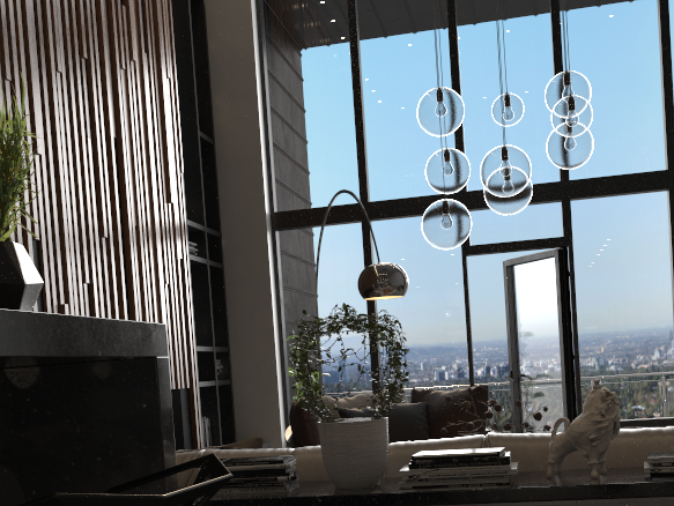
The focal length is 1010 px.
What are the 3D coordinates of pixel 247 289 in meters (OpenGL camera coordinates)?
(-0.80, -0.33, -9.08)

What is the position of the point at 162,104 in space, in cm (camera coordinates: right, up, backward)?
(-125, 104, -744)

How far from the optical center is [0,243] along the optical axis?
1.37m

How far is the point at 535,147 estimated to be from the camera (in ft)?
29.6

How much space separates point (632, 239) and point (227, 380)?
367 centimetres

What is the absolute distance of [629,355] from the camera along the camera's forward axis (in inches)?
342

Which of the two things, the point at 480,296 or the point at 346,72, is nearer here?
the point at 346,72

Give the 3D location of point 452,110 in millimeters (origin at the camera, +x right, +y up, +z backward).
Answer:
(567, 689, -5217)

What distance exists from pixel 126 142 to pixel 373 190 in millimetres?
3063

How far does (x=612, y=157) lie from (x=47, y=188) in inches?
203

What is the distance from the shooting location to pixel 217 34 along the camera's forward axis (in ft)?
30.7

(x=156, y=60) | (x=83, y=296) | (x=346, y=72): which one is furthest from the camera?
(x=346, y=72)

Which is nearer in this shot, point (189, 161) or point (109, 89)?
point (109, 89)

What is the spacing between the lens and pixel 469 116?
9153 mm

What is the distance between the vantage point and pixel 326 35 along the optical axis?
372 inches

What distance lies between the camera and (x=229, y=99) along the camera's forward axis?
9.29m

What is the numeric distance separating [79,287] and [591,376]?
4809mm

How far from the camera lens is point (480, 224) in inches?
356

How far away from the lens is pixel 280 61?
9516 millimetres

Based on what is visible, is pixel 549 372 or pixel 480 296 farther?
pixel 480 296

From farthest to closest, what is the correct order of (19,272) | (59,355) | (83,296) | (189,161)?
(189,161) → (83,296) → (19,272) → (59,355)

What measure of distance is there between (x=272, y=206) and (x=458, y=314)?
1.93 m

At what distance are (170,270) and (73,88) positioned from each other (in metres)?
1.70
